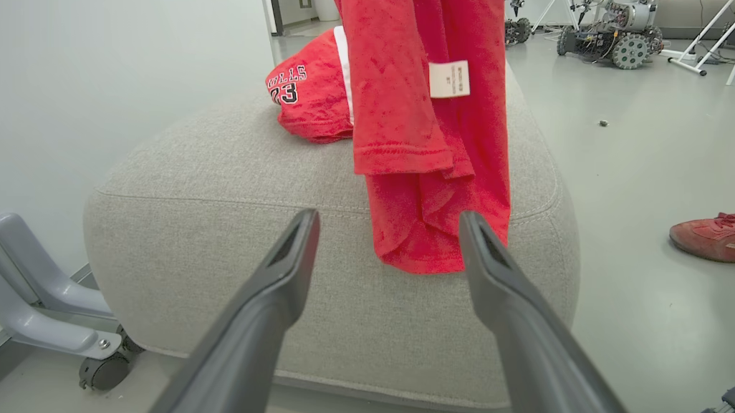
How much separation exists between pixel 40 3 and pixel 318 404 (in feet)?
2.499

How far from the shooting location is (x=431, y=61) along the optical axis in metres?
0.239

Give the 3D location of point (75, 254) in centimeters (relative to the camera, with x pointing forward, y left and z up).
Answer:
(63.6, 52.9, -8.7)

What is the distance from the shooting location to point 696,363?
1.582 feet

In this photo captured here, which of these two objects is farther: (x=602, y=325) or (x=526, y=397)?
(x=602, y=325)

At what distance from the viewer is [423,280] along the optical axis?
298mm

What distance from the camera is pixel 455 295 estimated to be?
296 mm

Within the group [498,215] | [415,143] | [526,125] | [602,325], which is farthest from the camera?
[602,325]

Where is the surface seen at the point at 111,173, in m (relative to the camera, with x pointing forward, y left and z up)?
(0.399, 0.289, 0.037)

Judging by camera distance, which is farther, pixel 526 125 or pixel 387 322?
pixel 526 125

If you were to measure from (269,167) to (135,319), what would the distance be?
256 millimetres

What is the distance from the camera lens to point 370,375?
371mm

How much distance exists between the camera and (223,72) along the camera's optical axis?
3.282ft

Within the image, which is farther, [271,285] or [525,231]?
[525,231]

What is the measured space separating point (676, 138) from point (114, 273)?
160.3cm

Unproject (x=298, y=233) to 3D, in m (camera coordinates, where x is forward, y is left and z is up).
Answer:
(0.094, 0.018, -0.007)

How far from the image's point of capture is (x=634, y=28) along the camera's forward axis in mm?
2194

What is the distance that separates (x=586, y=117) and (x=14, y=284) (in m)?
1.731

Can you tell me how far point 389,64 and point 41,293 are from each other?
691 millimetres

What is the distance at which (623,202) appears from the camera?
0.853m

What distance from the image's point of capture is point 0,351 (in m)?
0.575

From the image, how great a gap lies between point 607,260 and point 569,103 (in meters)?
1.125

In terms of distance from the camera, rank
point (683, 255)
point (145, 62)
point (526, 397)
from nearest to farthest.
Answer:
point (526, 397) → point (683, 255) → point (145, 62)
